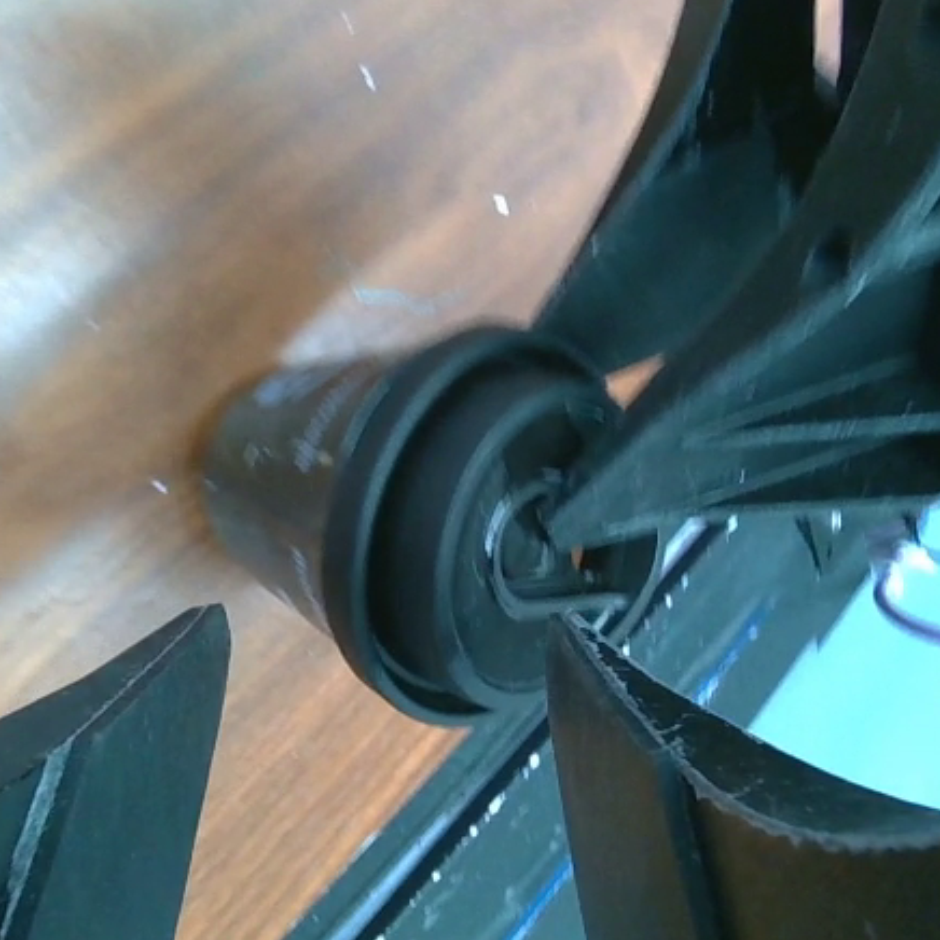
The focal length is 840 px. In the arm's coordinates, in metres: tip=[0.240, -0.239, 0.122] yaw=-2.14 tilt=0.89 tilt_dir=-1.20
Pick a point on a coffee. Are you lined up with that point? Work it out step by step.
Coffee: pixel (341, 496)
Spot straight below the gripper: (342, 600)
Offset right in the picture: about 0.002 m
Offset up in the picture: about 0.019 m
Picture right, in the arm's axes = (cos(yaw), sin(yaw)) = (cos(-2.14), sin(-2.14)) = (-0.539, -0.842)
Picture up, in the arm's axes = (-sin(yaw), cos(yaw)) = (0.842, -0.539)
Move = offset right * picture right + offset up * picture up = 0.002 * (-0.539, -0.842) + 0.019 * (0.842, -0.539) = (0.015, -0.012) m
Goal = tip + move = (0.240, -0.239) + (0.015, -0.012) = (0.255, -0.251) m
Length of the move = sqrt(0.015^2 + (-0.012)^2) = 0.019 m
Lined up (within 0.02 m)? 0.019 < 0.02, so yes
